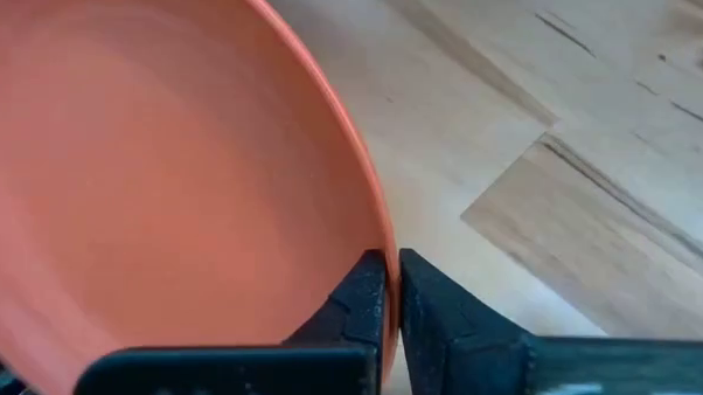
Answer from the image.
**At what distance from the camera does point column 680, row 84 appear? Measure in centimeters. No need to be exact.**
The camera is 11 centimeters from point column 680, row 84.

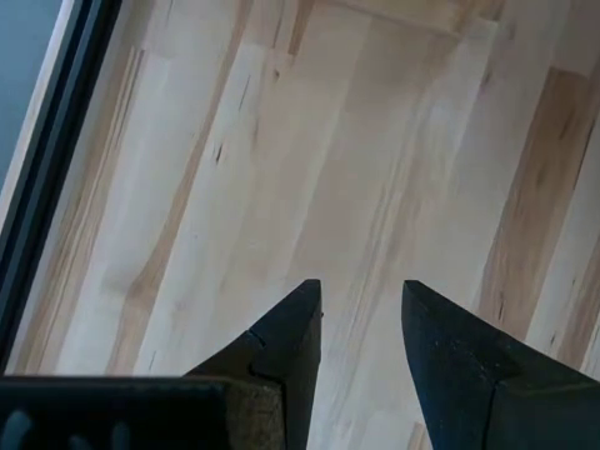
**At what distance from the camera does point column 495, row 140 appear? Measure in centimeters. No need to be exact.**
The camera is 28 centimeters from point column 495, row 140.

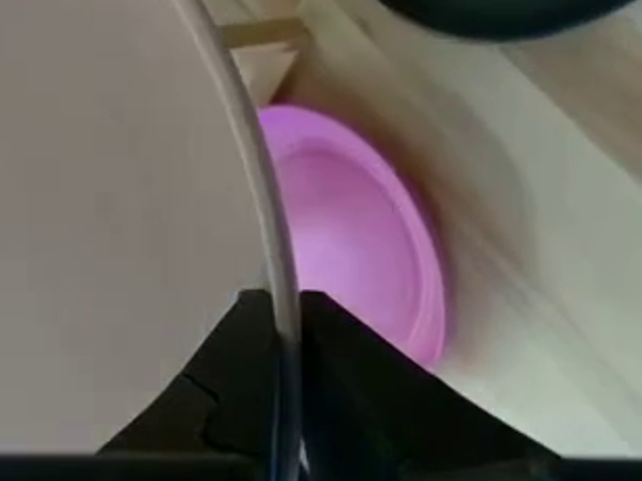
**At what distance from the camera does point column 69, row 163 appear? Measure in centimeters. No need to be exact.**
The camera is 13 centimeters from point column 69, row 163.

